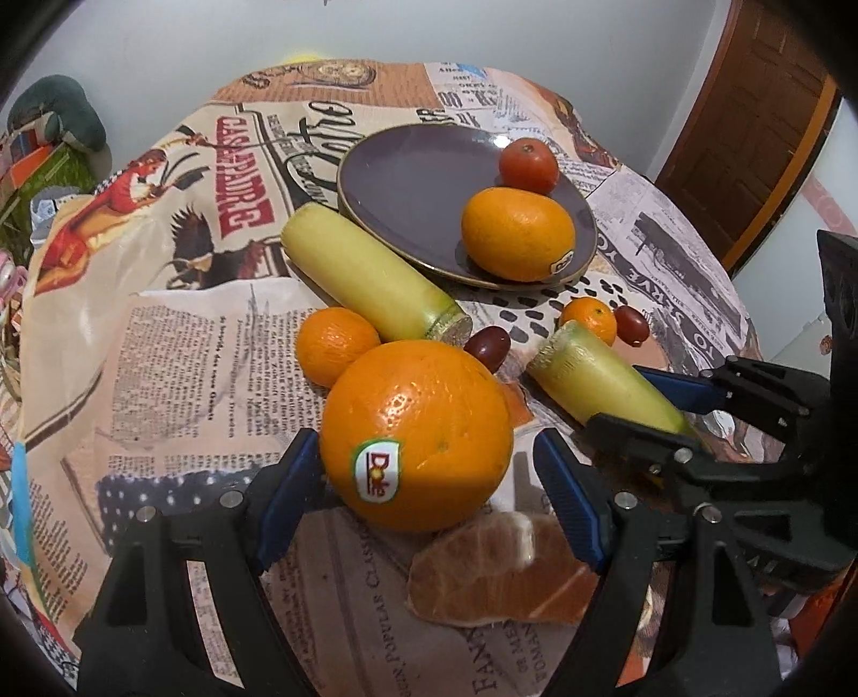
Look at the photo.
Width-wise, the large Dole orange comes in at 60 mm.
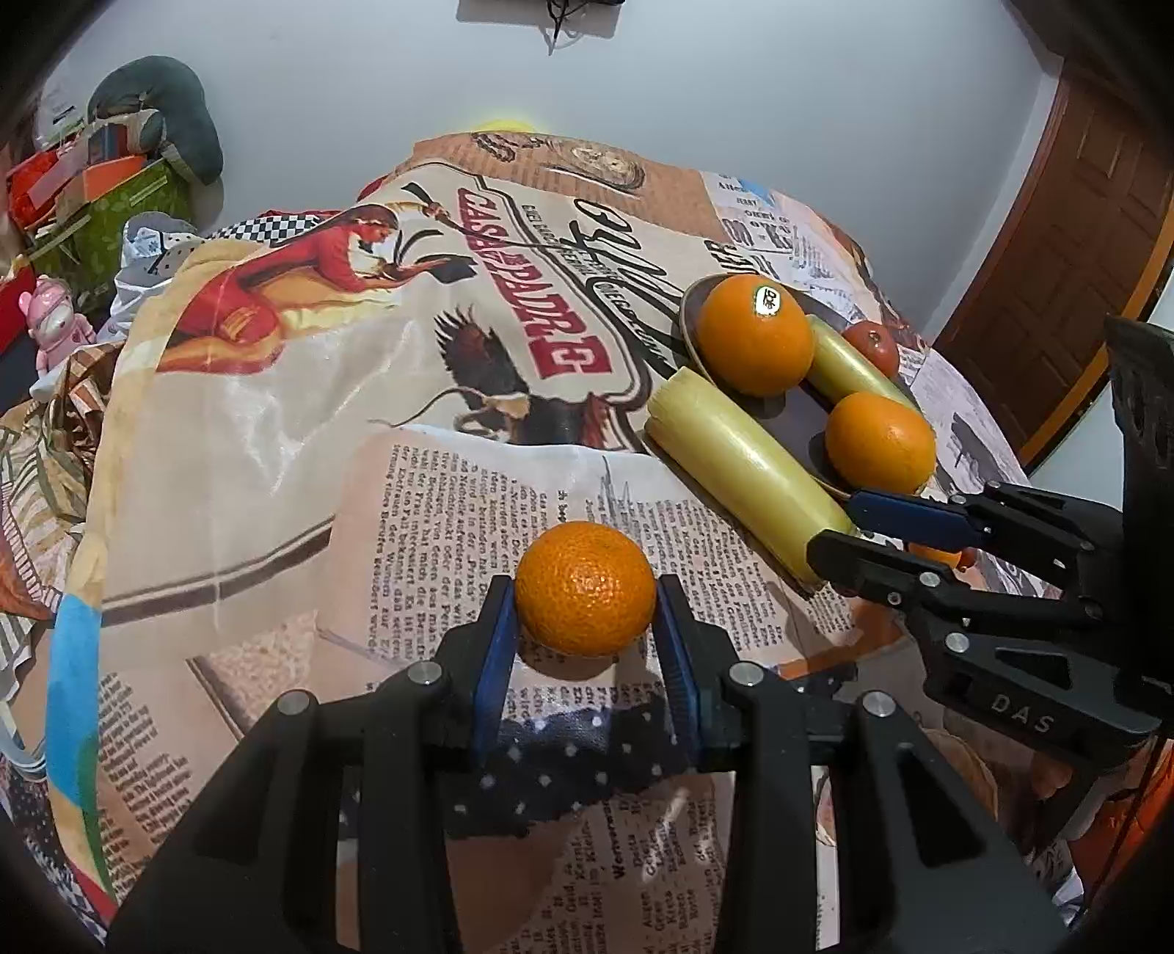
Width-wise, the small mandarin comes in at 35 mm.
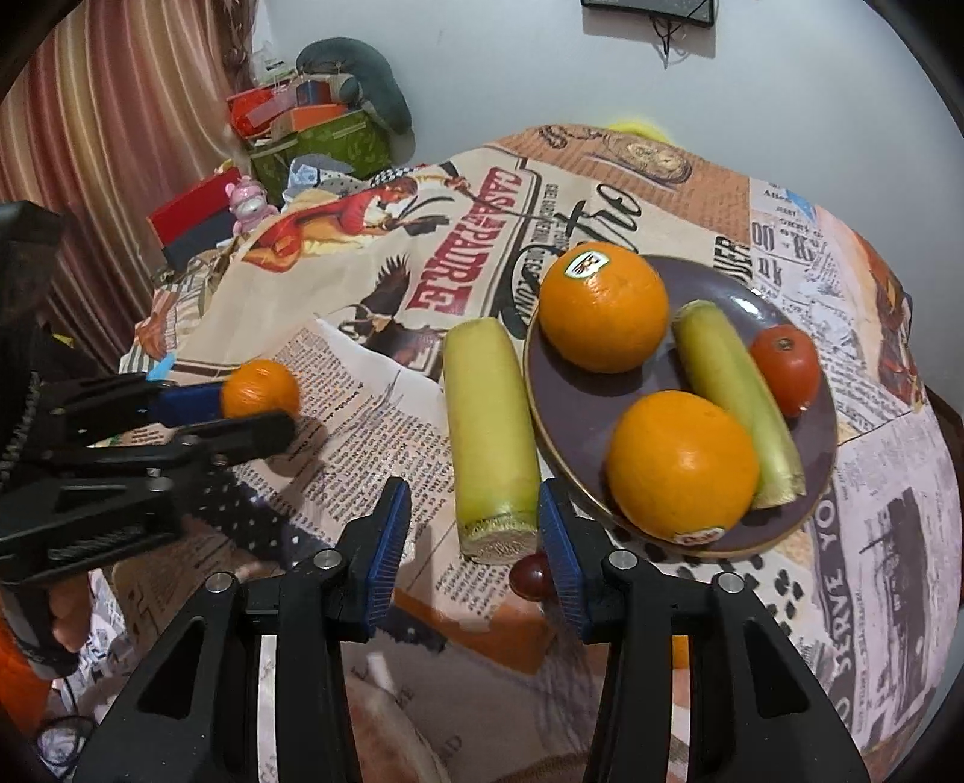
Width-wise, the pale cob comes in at 34 mm.
